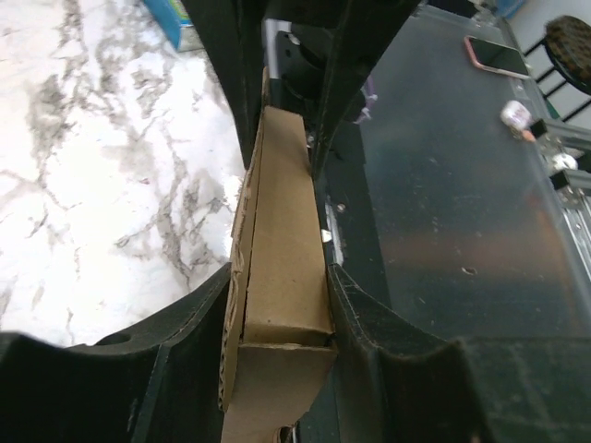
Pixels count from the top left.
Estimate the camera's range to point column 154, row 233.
That's 35 centimetres.

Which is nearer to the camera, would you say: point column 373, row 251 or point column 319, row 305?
Should be point column 319, row 305.

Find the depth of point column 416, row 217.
About 48 centimetres.

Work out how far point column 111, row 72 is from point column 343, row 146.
I get 29 centimetres.

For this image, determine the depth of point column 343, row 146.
That's 48 centimetres.

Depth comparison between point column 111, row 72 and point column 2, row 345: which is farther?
That would be point column 111, row 72.

